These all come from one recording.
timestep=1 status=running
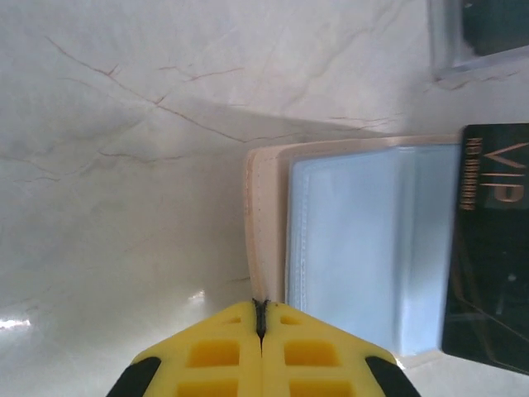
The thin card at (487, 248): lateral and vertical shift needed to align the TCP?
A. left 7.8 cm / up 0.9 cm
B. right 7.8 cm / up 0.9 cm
B
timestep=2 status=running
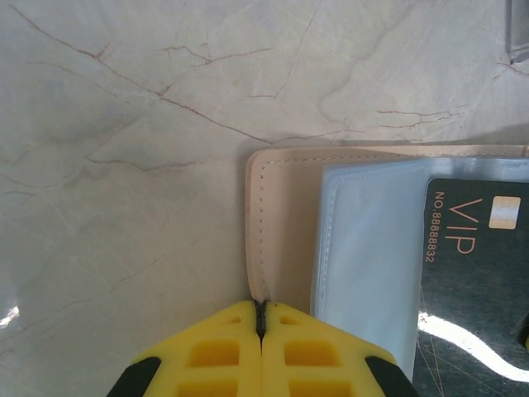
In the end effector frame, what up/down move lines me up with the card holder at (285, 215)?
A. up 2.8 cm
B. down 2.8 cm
A
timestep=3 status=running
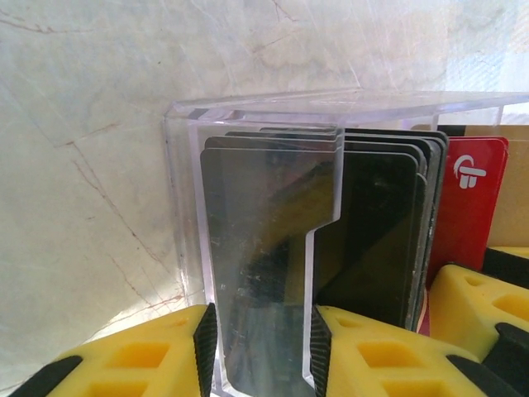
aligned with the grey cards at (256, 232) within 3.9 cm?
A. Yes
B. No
A
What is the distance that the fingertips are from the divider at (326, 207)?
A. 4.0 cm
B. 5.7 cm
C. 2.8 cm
A
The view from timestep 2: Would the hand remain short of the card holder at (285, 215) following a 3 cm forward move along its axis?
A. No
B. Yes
A
